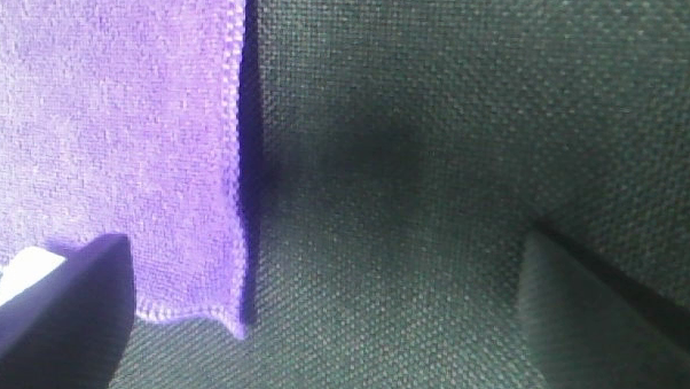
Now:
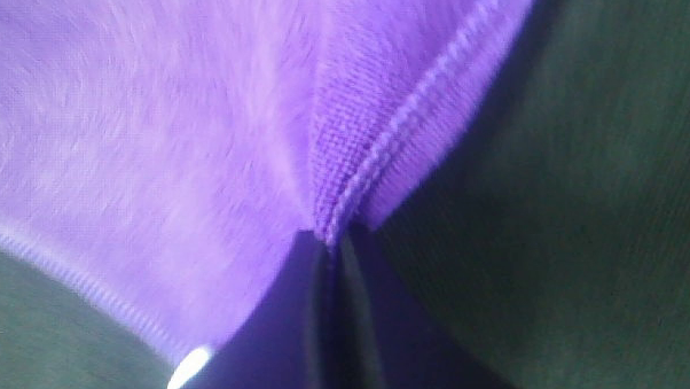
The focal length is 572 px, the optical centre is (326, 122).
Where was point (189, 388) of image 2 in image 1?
on the gripper
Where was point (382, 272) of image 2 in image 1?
on the gripper
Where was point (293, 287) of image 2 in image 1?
on the gripper
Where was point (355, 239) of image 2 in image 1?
on the gripper
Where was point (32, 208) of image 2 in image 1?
out of view
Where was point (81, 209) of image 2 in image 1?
out of view
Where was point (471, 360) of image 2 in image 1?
on the gripper
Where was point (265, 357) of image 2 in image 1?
on the gripper
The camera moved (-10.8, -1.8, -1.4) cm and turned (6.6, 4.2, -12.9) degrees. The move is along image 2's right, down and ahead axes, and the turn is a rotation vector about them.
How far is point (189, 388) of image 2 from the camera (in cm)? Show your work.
Same point in image 1: it moves with the camera, so can't triangulate
Depth by eye ~ 6.6 cm
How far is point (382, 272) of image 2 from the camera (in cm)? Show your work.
Same point in image 1: it moves with the camera, so can't triangulate
Depth by eye ~ 9.6 cm
